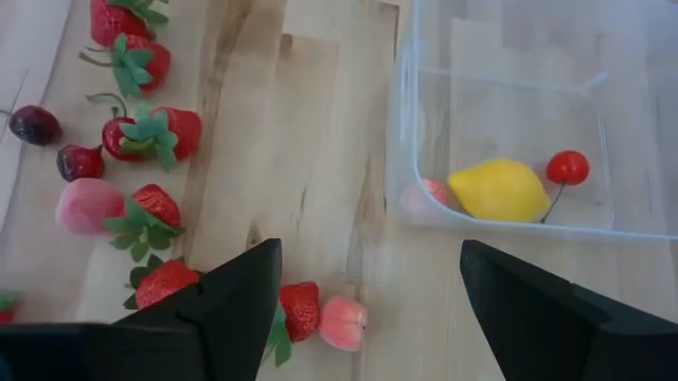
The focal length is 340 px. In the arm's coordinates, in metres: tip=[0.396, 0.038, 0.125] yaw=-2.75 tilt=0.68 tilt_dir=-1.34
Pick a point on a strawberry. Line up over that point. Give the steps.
Strawberry: pixel (299, 308)
Spot straight below the gripper: (336, 280)
Offset right in the image: about -0.023 m
Offset up in the image: about -0.016 m
Image right, in the arm's axes = (cos(yaw), sin(yaw)) = (cos(-2.75), sin(-2.75)) = (-0.924, -0.382)
Image up, in the arm's axes = (-sin(yaw), cos(yaw)) = (0.382, -0.924)
Move = offset right * image right + offset up * image up = -0.023 * (-0.924, -0.382) + (-0.016) * (0.382, -0.924) = (0.015, 0.024) m
Target = tip + move = (0.396, 0.038) + (0.015, 0.024) = (0.411, 0.062) m
Distance to move = sqrt(0.015^2 + 0.024^2) = 0.028 m
Lined up to begin with (within 0.02 m)? 0.028 >= 0.02, so no
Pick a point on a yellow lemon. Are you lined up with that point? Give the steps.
Yellow lemon: pixel (498, 188)
Spot straight below the gripper: (336, 280)
Offset right in the image: about 0.092 m
Offset up in the image: about 0.051 m
Image right, in the arm's axes = (cos(yaw), sin(yaw)) = (cos(-2.75), sin(-2.75)) = (-0.924, -0.382)
Image up, in the arm's axes = (-sin(yaw), cos(yaw)) = (0.382, -0.924)
Move = offset right * image right + offset up * image up = 0.092 * (-0.924, -0.382) + 0.051 * (0.382, -0.924) = (-0.066, -0.082) m
Target = tip + move = (0.396, 0.038) + (-0.066, -0.082) = (0.330, -0.044) m
Distance to move = sqrt((-0.066)^2 + (-0.082)^2) = 0.105 m
Lined up (within 0.02 m)? 0.105 >= 0.02, so no
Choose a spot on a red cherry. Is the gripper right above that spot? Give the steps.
Red cherry: pixel (569, 167)
Spot straight below the gripper: (336, 280)
Offset right in the image: about 0.158 m
Offset up in the image: about 0.074 m
Image right, in the arm's axes = (cos(yaw), sin(yaw)) = (cos(-2.75), sin(-2.75)) = (-0.924, -0.382)
Image up, in the arm's axes = (-sin(yaw), cos(yaw)) = (0.382, -0.924)
Move = offset right * image right + offset up * image up = 0.158 * (-0.924, -0.382) + 0.074 * (0.382, -0.924) = (-0.118, -0.129) m
Target = tip + move = (0.396, 0.038) + (-0.118, -0.129) = (0.278, -0.091) m
Distance to move = sqrt((-0.118)^2 + (-0.129)^2) = 0.175 m
Lined up (within 0.02 m)? 0.175 >= 0.02, so no
